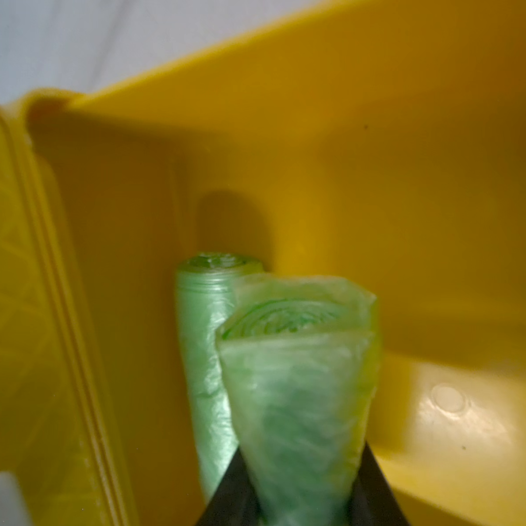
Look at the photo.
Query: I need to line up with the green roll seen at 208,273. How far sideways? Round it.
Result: Left by 3 cm.
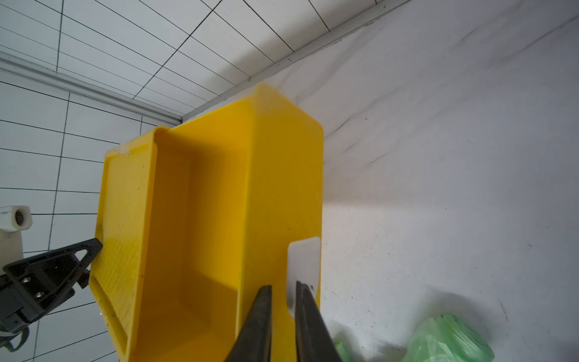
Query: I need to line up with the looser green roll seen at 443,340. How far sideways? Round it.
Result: Right by 14 cm.
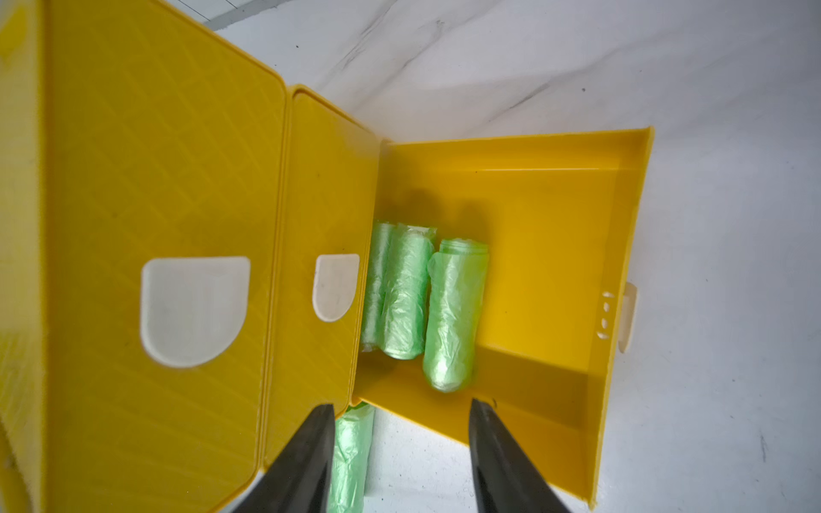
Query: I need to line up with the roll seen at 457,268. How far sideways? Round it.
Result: Right by 4 cm.
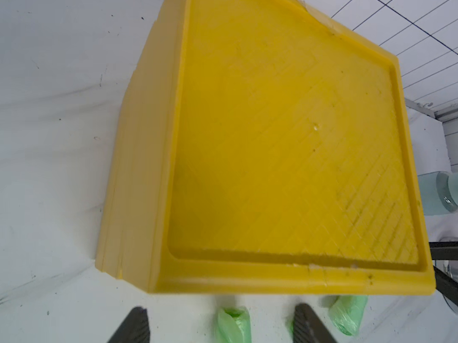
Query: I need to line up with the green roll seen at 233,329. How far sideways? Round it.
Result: Right by 2 cm.
